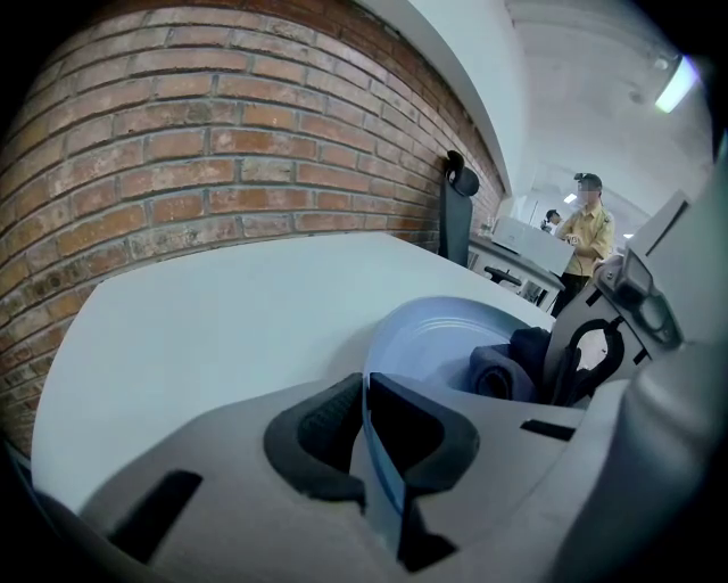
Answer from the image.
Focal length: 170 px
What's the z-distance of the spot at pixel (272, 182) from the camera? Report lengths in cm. That's 31.4 centimetres.
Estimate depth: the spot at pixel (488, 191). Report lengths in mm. About 1347 millimetres from the camera.
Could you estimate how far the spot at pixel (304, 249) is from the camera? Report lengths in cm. The camera is 36.0 centimetres from the spot at pixel (304, 249).
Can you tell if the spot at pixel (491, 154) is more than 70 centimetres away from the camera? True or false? true
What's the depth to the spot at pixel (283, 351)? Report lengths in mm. Its depth is about 147 millimetres.
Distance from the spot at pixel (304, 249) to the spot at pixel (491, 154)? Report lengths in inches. Roughly 61.0 inches in a straight line.
